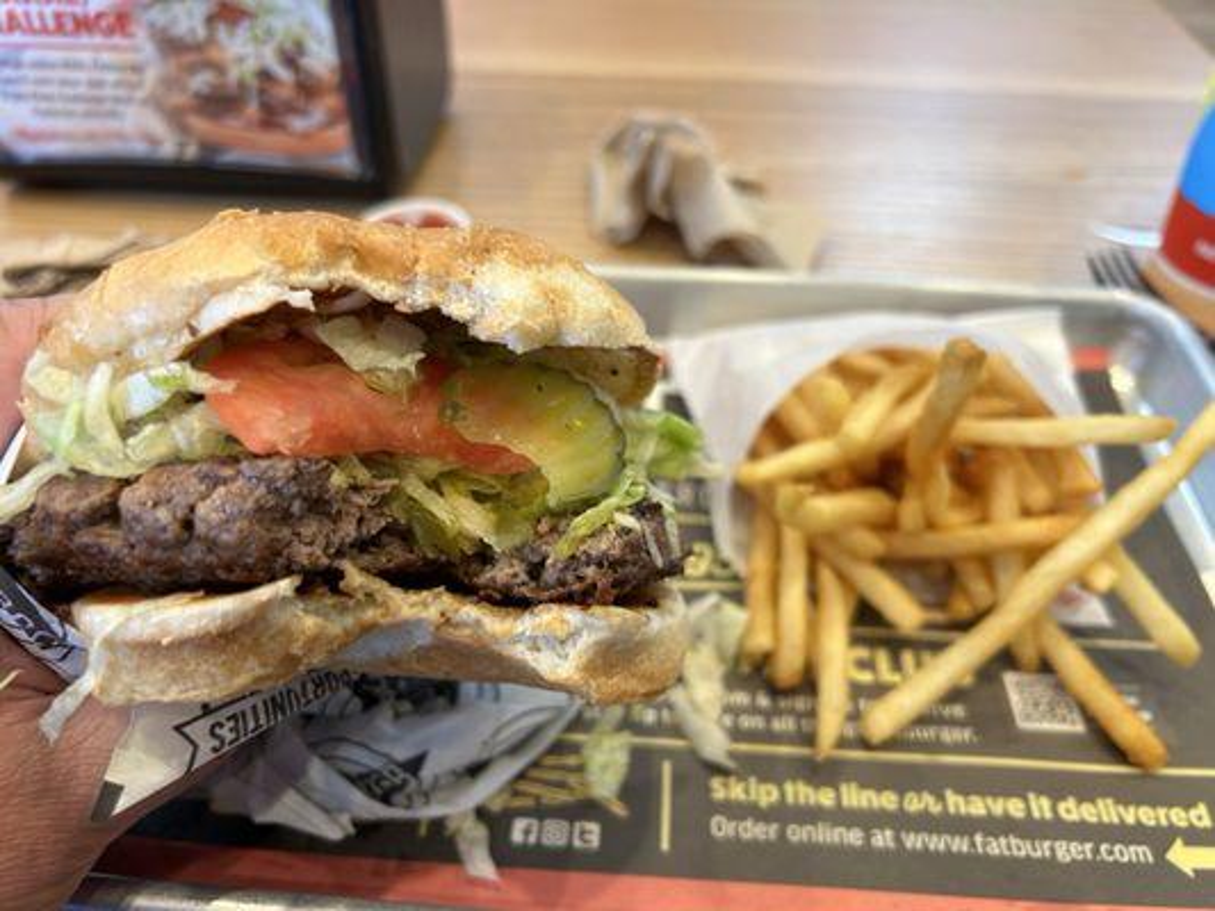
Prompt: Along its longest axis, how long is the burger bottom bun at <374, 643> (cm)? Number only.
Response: 11.6

